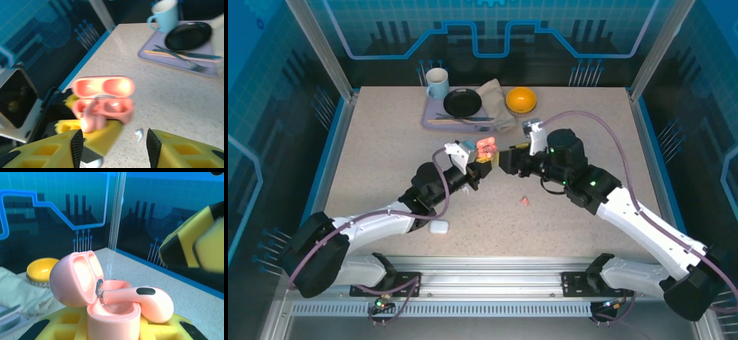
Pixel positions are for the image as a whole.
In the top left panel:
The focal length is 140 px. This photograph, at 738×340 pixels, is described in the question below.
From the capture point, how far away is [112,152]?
0.384 metres

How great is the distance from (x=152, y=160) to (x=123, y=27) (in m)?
0.786

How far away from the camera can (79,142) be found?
8.6 centimetres

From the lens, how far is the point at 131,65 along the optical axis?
0.554 metres

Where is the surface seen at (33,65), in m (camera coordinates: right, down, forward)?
(-0.370, -0.093, 0.639)

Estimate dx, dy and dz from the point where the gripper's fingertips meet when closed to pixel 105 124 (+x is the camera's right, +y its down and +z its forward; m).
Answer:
(-0.008, 0.001, 0.032)

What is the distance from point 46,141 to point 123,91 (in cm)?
8.2

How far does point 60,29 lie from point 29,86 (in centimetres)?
63.4

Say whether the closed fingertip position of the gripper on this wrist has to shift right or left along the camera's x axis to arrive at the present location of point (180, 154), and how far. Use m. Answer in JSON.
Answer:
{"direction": "right", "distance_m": 0.028}

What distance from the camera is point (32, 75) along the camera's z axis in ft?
2.123

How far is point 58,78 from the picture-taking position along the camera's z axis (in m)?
0.738

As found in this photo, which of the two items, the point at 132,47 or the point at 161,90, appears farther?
the point at 132,47

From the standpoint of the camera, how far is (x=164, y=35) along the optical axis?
549 mm

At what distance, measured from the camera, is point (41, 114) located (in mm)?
153

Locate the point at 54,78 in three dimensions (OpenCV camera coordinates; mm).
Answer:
(-306, -36, 724)

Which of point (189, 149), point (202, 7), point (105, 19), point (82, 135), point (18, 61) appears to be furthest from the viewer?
point (105, 19)

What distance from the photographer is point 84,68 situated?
2.340 ft

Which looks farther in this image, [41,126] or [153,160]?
[41,126]

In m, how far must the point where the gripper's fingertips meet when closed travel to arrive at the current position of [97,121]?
0.030

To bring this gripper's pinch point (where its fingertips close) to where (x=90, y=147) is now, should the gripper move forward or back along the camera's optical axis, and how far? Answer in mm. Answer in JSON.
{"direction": "forward", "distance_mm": 23}

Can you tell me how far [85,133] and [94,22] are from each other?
2.594ft

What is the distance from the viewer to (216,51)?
0.394m

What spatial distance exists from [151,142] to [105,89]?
0.069 meters

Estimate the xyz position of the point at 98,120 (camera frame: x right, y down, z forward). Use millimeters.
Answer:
(-12, 31, 119)

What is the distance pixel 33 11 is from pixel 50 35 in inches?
4.43

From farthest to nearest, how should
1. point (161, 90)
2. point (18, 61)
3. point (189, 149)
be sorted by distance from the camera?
1. point (18, 61)
2. point (161, 90)
3. point (189, 149)
